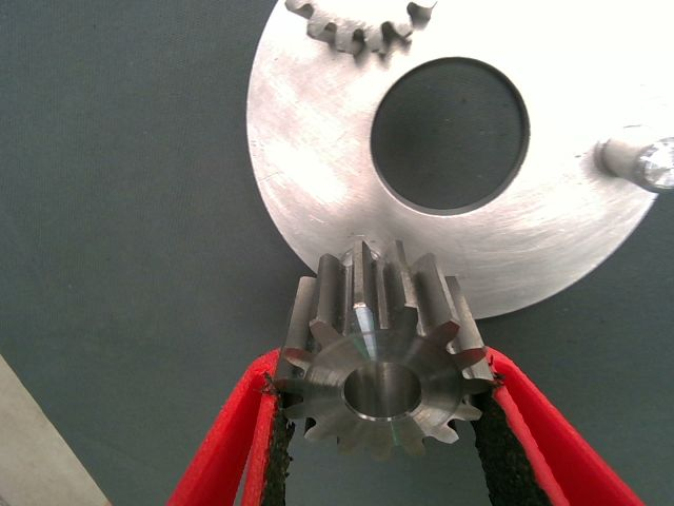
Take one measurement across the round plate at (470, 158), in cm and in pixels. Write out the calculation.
True span ≈ 11.1 cm
Edges: (252, 159), (593, 158)
Span in pixels = √((593 − 252)² + (159 − 158)²) = 341 px
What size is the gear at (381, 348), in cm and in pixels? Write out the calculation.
True span ≈ 4.1 cm
Edges: (289, 325), (492, 376)
Span in pixels = √((492 − 289)² + (376 − 325)²) = 209 px
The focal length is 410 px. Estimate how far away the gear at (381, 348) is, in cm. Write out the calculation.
Distance from the camera = focal length × true span ÷ span in pixels = 410 × 4.1 ÷ 209 = 8.0 cm
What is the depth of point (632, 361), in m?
0.158
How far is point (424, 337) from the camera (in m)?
0.074
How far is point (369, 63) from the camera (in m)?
0.124
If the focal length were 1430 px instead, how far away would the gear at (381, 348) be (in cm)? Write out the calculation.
Distance from the camera = focal length × true span ÷ span in pixels = 1430 × 4.1 ÷ 209 = 28.1 cm
